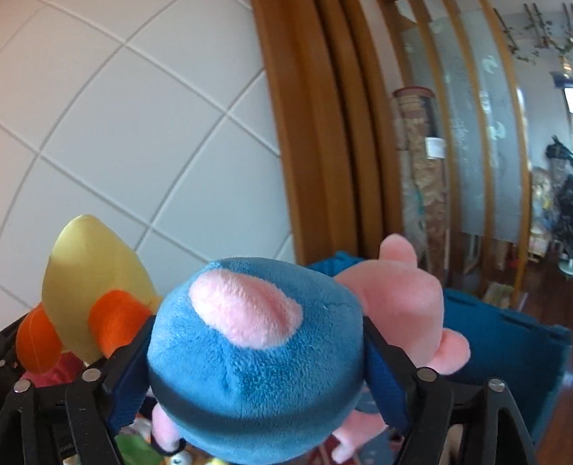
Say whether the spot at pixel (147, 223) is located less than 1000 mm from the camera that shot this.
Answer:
yep
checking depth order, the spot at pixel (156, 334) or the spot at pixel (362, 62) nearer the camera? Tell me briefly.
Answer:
Looks like the spot at pixel (156, 334).
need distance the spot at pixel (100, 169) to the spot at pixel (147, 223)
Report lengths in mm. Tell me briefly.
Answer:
Around 210 mm, point to point.
